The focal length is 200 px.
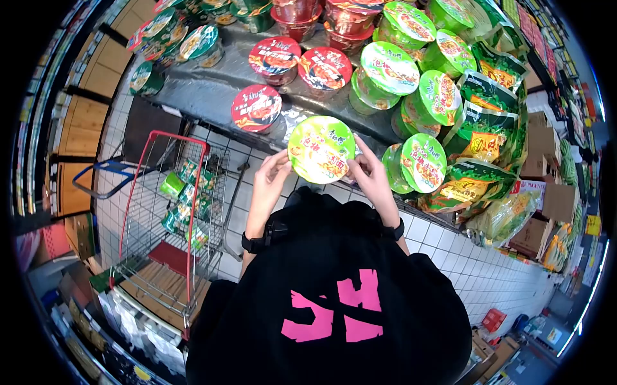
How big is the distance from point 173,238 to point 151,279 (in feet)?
1.19

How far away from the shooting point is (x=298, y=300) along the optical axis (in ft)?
0.78

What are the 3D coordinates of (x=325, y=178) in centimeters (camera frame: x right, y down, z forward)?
(2.5, -2.3, 40.0)

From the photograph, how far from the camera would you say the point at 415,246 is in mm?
1597

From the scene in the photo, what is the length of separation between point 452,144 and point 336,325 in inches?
18.53

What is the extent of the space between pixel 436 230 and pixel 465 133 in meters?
1.52

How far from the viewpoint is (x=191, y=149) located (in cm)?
95.8

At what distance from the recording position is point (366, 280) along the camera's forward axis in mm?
247

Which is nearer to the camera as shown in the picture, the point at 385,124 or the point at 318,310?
the point at 318,310

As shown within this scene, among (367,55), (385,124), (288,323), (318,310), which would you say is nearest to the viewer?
(288,323)

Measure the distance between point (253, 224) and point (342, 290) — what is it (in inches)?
7.52

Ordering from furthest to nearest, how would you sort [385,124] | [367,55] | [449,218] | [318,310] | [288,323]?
[449,218]
[385,124]
[367,55]
[318,310]
[288,323]

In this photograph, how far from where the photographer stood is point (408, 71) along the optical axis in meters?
0.33

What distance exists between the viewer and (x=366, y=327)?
184 mm

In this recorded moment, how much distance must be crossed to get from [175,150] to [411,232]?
2.08 m

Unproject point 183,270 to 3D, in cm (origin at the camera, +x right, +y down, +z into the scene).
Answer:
(-63.0, 39.1, 75.0)

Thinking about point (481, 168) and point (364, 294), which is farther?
point (481, 168)

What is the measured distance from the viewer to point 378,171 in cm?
34.4

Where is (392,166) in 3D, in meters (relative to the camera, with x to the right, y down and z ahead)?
(0.208, -0.061, 0.488)

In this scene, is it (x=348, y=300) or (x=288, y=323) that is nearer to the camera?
(x=288, y=323)

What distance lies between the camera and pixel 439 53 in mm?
305

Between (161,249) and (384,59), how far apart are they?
4.104 ft

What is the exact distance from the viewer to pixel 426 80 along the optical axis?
33.1 cm
